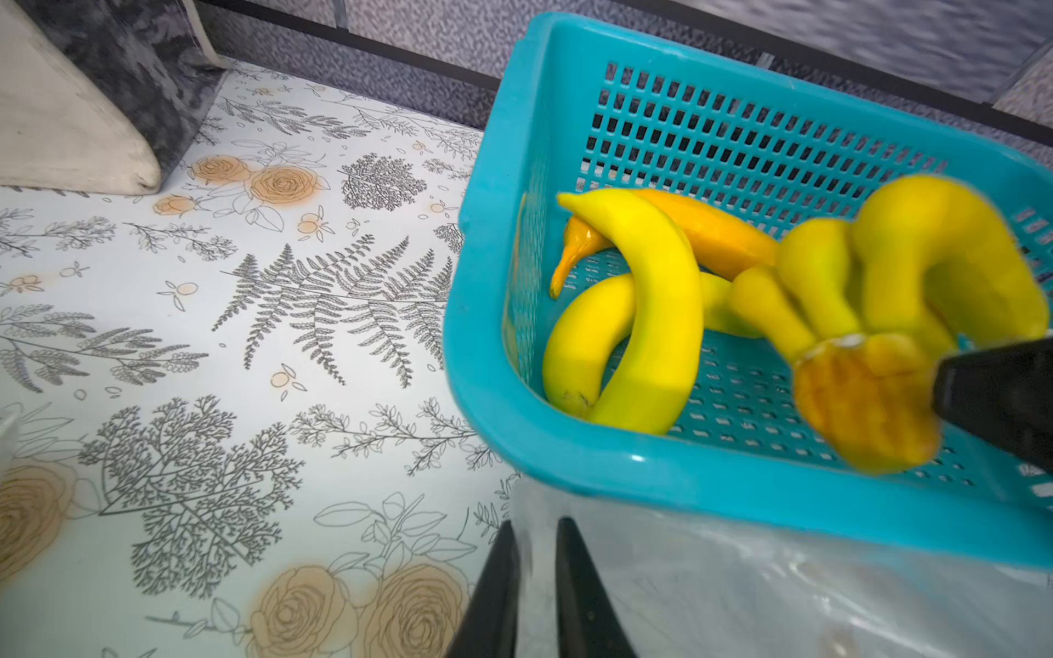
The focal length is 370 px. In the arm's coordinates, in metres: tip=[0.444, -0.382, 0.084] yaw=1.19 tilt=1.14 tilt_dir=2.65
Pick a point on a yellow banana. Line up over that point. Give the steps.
Yellow banana: at (934, 245)
Where the gripper would land: (532, 535)
Gap right in the image ≈ 0.120 m
Gap up in the image ≈ 0.074 m
Image right, in the arm's axes = (cos(yaw), sin(yaw)) = (cos(1.19), sin(1.19)) = (0.372, 0.928)
Image up, in the arm's axes = (-sin(yaw), cos(yaw)) = (-0.928, 0.372)
Move = gap right × image right + gap up × image up = 0.120 × (0.372, 0.928) + 0.074 × (-0.928, 0.372) = (-0.024, 0.139) m
Target = tip + move = (0.444, -0.382) + (-0.024, 0.139) = (0.420, -0.243) m
Distance to move = √((-0.024)² + 0.139²) = 0.141 m
Already lined up (within 0.02 m)? 0.141 ≥ 0.02, so no
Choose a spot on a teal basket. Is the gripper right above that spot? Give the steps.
Teal basket: at (620, 108)
Where the gripper would land: (532, 535)
Gap right in the image ≈ 0.059 m
Gap up in the image ≈ 0.241 m
Image right, in the arm's axes = (cos(yaw), sin(yaw)) = (cos(1.19), sin(1.19)) = (0.372, 0.928)
Image up, in the arm's axes = (-sin(yaw), cos(yaw)) = (-0.928, 0.372)
Move = gap right × image right + gap up × image up = 0.059 × (0.372, 0.928) + 0.241 × (-0.928, 0.372) = (-0.202, 0.144) m
Target = tip + move = (0.444, -0.382) + (-0.202, 0.144) = (0.242, -0.238) m
Distance to move = √((-0.202)² + 0.144²) = 0.248 m
Lined up (within 0.02 m)? 0.248 ≥ 0.02, so no
